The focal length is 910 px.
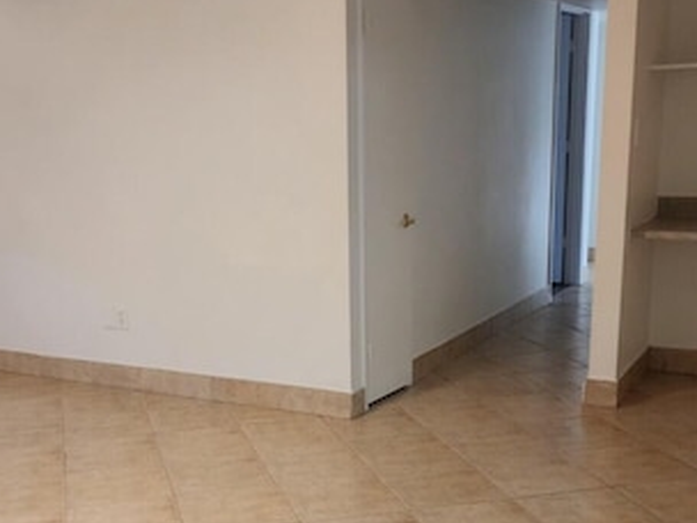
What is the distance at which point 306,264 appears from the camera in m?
4.42

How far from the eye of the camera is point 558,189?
7885 millimetres

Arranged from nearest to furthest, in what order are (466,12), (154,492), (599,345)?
(154,492)
(599,345)
(466,12)

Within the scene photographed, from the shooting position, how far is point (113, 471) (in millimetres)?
3789

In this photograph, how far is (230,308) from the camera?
4659 mm

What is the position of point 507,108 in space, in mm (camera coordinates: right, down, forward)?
(1020, -967, 6098)

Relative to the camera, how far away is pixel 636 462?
12.4 ft

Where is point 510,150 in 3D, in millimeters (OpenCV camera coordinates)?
(1055, -715, 6183)

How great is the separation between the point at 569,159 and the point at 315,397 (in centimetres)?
428

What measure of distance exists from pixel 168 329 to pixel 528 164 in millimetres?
2991

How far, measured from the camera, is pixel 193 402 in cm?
475

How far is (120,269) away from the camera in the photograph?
194 inches

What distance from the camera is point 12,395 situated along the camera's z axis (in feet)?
16.1

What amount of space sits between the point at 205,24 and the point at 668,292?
286cm

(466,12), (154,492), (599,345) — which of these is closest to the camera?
(154,492)

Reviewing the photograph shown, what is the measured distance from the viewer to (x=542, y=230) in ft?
23.0

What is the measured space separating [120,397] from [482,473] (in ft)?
7.01

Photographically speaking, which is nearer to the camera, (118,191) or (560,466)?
(560,466)

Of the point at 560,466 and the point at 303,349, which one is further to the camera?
the point at 303,349

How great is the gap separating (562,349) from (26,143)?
3.41m

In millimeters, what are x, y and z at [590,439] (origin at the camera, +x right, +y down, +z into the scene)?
(1075, 798, 4070)

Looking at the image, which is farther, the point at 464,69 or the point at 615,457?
the point at 464,69

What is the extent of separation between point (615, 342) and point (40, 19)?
341 cm
